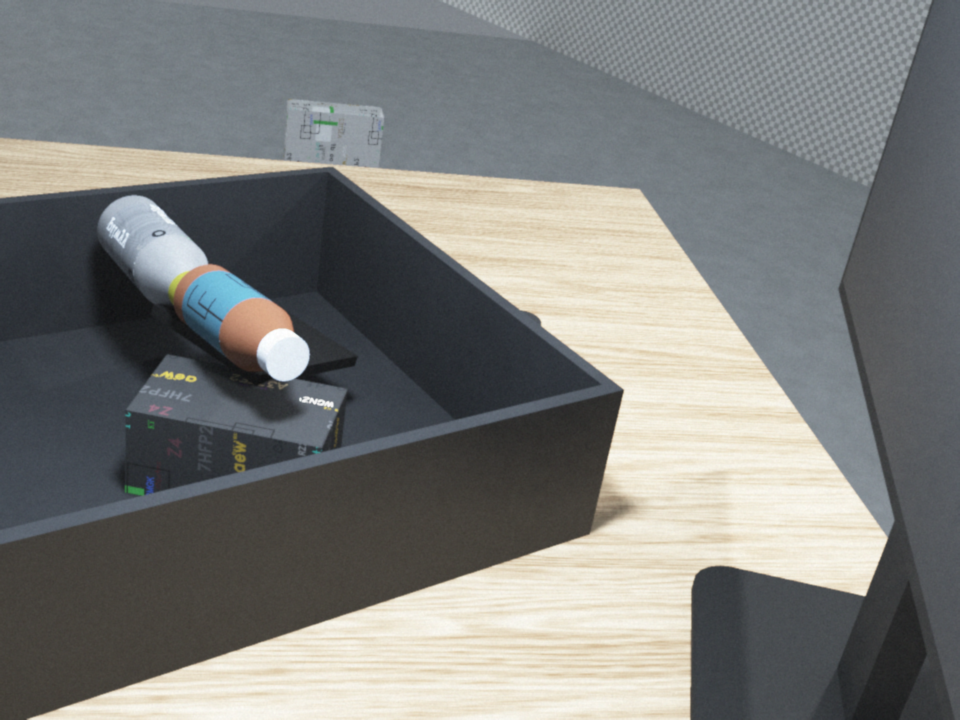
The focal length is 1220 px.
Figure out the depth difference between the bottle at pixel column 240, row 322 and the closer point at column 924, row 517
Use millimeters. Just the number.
157
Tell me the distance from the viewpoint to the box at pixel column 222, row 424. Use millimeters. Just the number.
784
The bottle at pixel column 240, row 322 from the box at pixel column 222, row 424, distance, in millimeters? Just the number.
67
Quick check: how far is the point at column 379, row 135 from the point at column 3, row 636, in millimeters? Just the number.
2670
